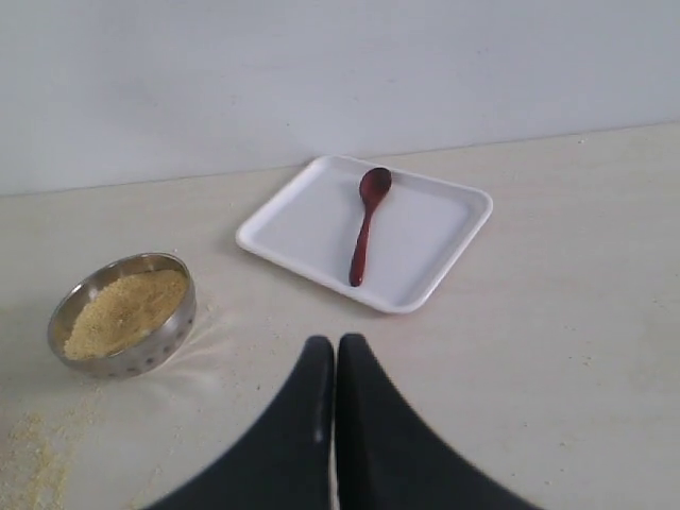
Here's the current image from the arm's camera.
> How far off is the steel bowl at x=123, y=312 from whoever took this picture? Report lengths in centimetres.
Approximately 54.1 cm.
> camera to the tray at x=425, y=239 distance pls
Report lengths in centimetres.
That's 56.6 cm.
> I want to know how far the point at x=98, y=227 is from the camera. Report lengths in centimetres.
Roughly 73.2 cm from the viewpoint.
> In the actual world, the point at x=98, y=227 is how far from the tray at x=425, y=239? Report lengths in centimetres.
Straight line: 45.8 cm.
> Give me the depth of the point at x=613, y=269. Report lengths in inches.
That's 19.1 in.
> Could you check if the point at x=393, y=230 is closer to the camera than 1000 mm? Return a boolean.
True
